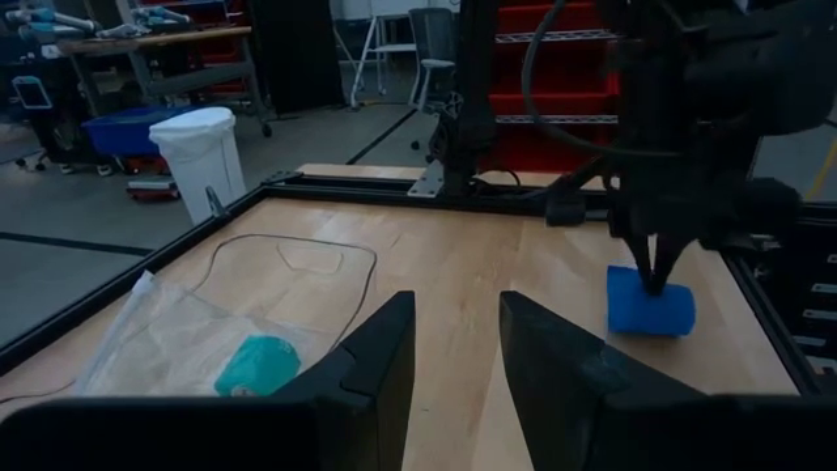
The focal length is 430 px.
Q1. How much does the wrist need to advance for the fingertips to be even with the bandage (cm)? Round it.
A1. 26

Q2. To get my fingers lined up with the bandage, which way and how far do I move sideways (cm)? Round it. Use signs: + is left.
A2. -21

